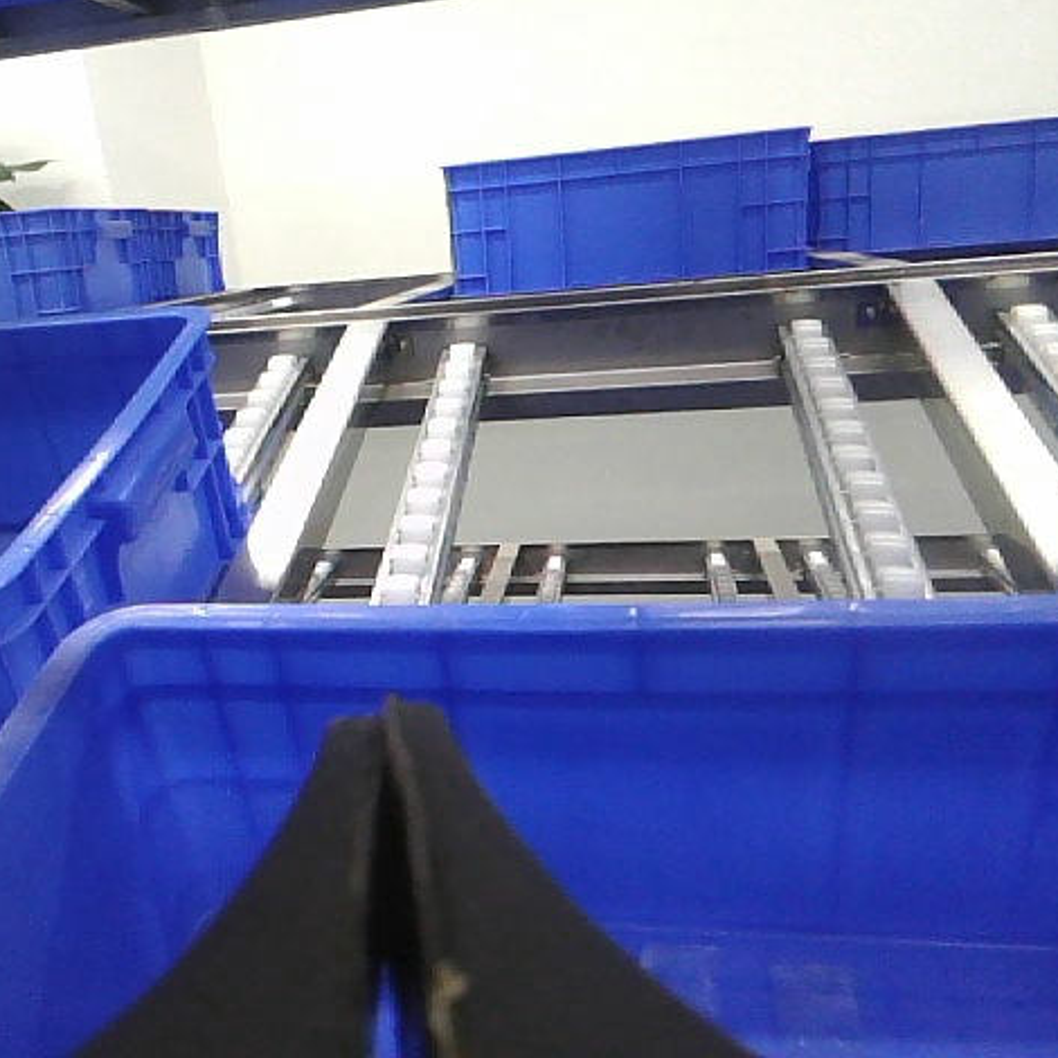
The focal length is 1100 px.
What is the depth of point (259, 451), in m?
0.880
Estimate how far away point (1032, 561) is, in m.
0.574
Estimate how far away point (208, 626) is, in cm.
40.8
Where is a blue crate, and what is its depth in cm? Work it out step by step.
Pixel: (698, 208)
Edge pixels: (453, 231), (805, 197)
Apparent size = sqrt((805 - 453)^2 + (231 - 197)^2) = 354 px
Real size ≈ 37.9 cm
Distance = focal length * real size / apparent size = 1100 * 37.9 / 354 = 117.8 cm
